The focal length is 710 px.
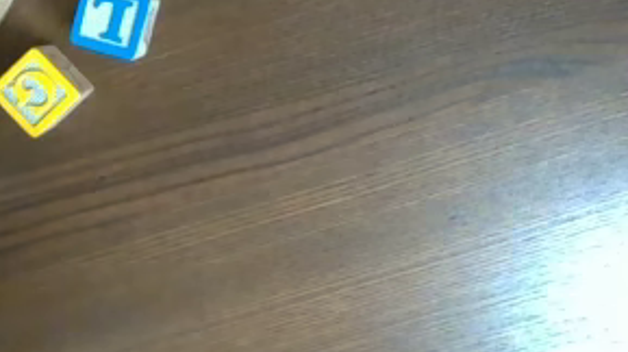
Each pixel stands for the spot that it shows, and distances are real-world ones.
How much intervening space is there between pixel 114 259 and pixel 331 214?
4.44 inches

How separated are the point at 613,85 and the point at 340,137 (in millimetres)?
139

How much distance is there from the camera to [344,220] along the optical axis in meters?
0.36

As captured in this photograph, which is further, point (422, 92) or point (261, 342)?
point (261, 342)

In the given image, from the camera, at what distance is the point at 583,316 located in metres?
0.39

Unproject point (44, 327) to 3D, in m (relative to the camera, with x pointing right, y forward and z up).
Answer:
(-0.139, 0.365, -0.077)

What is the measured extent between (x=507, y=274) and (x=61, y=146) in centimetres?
23.6

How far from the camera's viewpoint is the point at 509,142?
36.2 cm

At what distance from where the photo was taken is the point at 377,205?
36.4 centimetres

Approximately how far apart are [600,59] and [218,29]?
19.0 cm

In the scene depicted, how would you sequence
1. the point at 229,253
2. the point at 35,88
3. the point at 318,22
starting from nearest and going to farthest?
the point at 35,88 → the point at 318,22 → the point at 229,253

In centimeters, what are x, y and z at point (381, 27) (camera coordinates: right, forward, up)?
(3.3, 34.3, 7.3)

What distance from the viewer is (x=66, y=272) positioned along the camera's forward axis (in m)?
0.36

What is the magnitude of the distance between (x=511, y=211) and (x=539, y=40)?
0.288ft

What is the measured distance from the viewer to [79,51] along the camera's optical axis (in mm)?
332

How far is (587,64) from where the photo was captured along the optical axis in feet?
1.17

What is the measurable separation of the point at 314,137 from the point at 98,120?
10.7 centimetres

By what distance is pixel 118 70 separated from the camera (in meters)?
0.34

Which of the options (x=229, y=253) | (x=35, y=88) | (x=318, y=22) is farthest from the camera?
(x=229, y=253)

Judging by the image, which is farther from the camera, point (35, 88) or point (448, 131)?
point (448, 131)

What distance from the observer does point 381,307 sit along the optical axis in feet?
1.24

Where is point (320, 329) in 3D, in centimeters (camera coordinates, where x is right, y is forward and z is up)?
(0.3, 37.7, -7.8)
